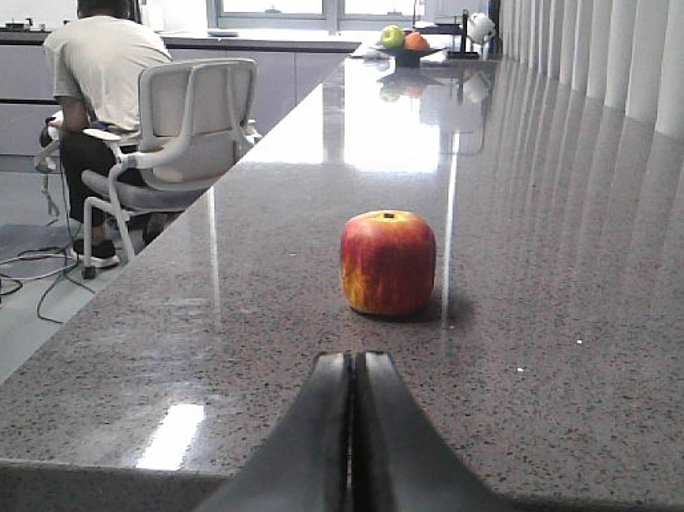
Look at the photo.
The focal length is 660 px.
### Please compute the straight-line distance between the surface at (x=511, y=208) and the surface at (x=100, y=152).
1.98 meters.

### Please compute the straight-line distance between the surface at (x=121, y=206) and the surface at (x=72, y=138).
0.40 meters.

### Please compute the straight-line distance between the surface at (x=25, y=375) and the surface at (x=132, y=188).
1.96 meters.

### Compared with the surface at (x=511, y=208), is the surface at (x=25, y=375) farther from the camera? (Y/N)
N.

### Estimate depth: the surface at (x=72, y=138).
2.45 meters.

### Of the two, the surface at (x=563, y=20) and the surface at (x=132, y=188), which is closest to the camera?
The surface at (x=563, y=20).

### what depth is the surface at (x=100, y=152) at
2.34 meters.

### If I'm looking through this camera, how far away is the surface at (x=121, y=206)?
2.27 meters.

